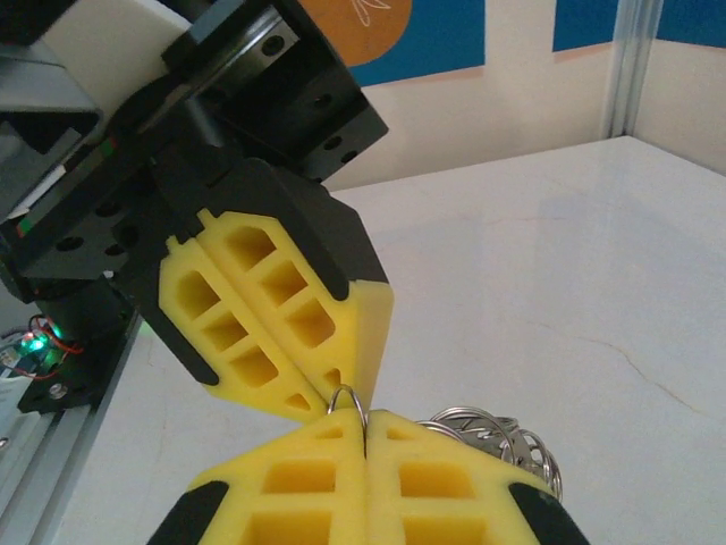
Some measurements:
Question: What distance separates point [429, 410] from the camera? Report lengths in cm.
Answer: 32.1 cm.

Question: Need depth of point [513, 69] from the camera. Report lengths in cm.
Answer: 68.4 cm.

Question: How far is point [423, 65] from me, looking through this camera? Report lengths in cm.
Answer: 65.8 cm.

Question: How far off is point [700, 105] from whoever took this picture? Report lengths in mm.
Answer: 603 mm.

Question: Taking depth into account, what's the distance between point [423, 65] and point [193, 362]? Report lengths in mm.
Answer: 650 mm.

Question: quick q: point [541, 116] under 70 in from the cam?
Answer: Yes.

